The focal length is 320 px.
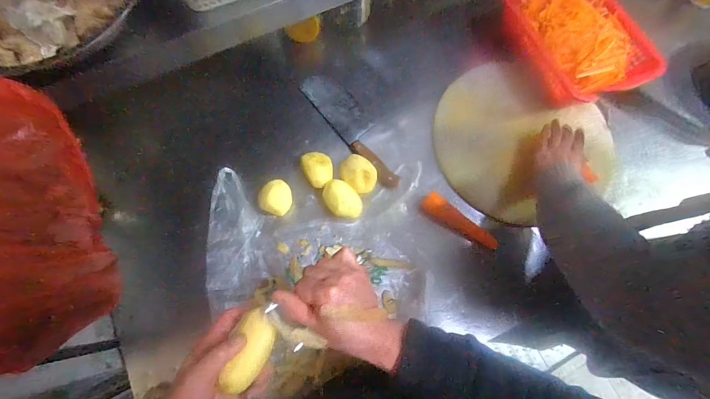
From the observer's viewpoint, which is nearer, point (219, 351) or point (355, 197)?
point (219, 351)

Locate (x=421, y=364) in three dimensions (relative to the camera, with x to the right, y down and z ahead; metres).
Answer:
(0.080, 0.197, 0.384)

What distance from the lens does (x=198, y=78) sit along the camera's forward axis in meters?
0.586

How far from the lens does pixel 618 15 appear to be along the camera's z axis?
2.023ft

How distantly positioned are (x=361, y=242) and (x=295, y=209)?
138 mm

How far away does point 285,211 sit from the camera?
1.925 ft

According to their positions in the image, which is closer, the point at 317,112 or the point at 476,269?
the point at 476,269

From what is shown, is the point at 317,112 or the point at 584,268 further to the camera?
the point at 317,112

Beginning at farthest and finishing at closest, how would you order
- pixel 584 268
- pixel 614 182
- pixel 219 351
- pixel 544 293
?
1. pixel 614 182
2. pixel 544 293
3. pixel 584 268
4. pixel 219 351

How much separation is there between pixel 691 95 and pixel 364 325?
0.894 m

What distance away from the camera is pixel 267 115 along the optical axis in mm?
654

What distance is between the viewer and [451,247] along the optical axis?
1.977 feet

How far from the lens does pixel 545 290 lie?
0.562 meters

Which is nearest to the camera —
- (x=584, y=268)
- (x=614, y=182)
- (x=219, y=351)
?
(x=219, y=351)

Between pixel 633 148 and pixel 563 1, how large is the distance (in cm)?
31.1

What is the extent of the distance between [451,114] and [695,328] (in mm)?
478

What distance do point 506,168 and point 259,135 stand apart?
1.597ft

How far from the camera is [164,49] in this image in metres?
0.538

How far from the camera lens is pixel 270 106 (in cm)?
65.5

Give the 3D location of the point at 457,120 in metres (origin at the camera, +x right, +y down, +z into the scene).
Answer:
(0.208, -0.160, 0.654)

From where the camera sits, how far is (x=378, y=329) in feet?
1.091

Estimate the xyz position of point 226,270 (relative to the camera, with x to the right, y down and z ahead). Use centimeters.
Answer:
(-22.0, 12.2, 55.1)

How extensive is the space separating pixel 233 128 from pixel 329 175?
0.215 meters
